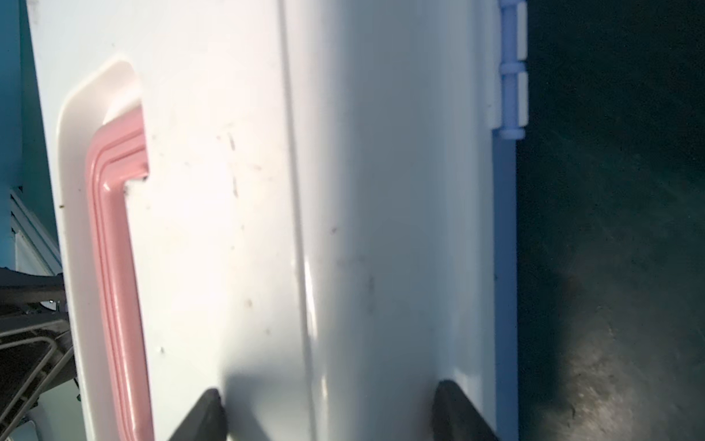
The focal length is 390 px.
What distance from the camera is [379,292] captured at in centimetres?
7.3

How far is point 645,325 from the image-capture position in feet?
0.50

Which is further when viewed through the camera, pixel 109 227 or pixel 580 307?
pixel 580 307

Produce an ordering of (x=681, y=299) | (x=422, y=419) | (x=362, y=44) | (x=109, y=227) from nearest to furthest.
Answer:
(x=362, y=44)
(x=422, y=419)
(x=109, y=227)
(x=681, y=299)

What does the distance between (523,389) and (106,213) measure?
7.07 inches

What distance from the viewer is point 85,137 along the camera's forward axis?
114 mm

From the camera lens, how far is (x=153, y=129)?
8.7 cm

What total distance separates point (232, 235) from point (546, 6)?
0.467 feet

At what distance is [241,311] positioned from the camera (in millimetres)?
82

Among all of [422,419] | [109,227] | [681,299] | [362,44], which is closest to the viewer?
[362,44]

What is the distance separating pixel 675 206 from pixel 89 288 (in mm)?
205

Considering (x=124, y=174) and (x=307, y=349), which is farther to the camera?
(x=124, y=174)

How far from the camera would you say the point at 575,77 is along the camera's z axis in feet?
0.48

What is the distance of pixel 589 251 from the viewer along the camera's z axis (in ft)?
0.51

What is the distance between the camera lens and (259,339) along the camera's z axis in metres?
0.08

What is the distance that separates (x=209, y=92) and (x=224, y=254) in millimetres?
32

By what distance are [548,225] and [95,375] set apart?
0.18m

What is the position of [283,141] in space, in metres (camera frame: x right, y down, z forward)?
(-0.012, -0.013, 0.065)

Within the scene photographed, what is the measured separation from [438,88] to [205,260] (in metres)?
0.06

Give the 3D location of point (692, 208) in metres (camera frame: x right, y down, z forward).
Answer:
(0.112, -0.004, 0.138)

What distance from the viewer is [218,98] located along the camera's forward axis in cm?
7.2

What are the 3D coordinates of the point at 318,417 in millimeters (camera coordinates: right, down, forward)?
(-7, 35, 75)

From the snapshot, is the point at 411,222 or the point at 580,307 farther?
the point at 580,307
